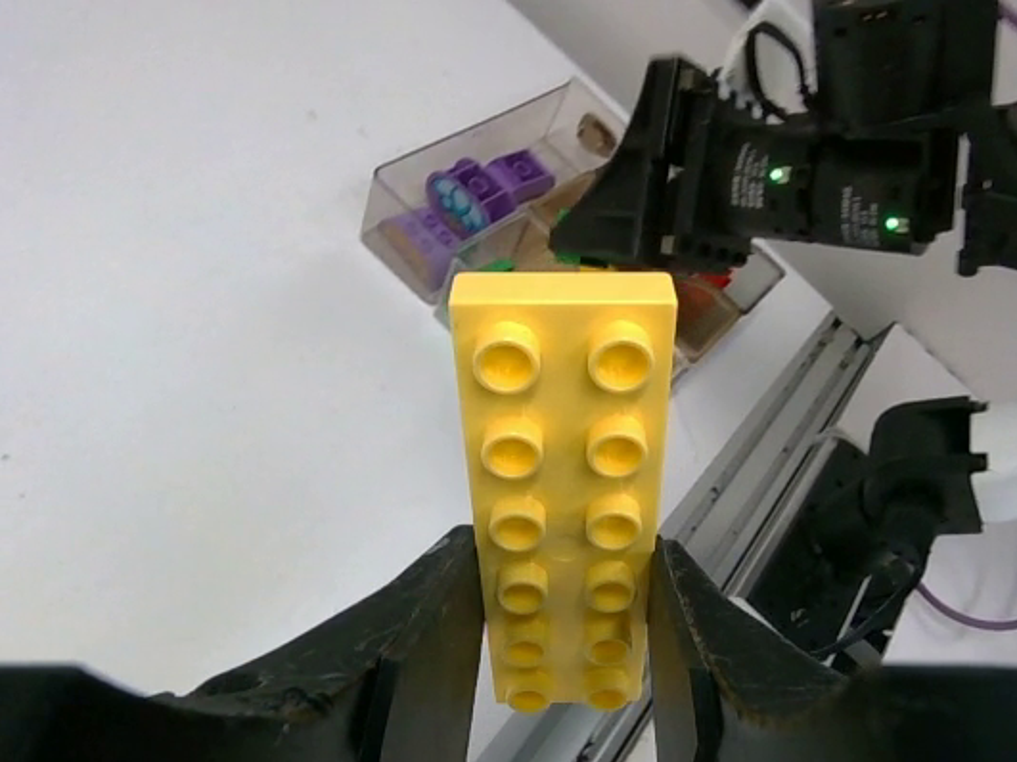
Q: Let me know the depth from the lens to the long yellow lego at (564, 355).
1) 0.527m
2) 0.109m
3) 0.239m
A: 2
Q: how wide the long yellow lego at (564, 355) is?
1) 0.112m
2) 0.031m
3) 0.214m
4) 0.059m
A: 2
